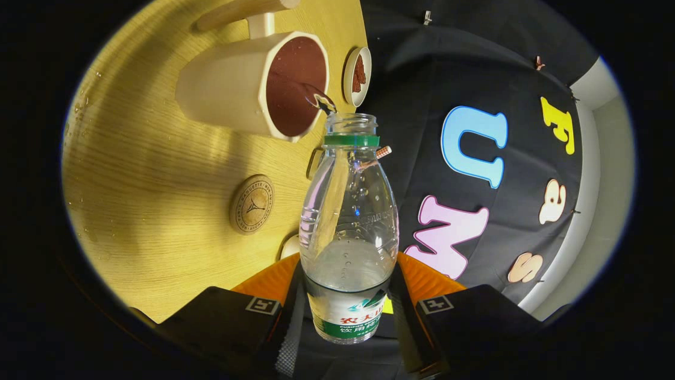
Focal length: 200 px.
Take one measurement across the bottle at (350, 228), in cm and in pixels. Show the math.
Actual size ~ 5.4 cm
Edges: (299, 228), (398, 228)
Apparent size = 398 - 299 = 99 px
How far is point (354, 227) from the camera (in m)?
0.095
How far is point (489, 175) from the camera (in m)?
0.600
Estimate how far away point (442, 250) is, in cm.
60.0
